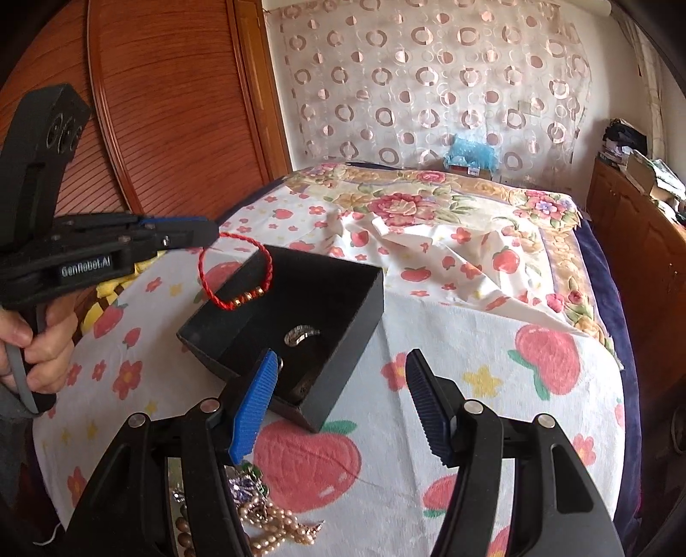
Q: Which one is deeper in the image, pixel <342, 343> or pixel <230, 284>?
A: pixel <230, 284>
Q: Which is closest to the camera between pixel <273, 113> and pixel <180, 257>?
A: pixel <180, 257>
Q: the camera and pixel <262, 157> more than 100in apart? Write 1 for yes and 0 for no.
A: 0
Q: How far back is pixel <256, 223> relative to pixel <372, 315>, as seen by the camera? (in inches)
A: 26.7
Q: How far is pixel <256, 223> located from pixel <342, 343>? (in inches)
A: 32.7
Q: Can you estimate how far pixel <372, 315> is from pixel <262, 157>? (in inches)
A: 50.1
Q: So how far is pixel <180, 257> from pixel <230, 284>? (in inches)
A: 9.6
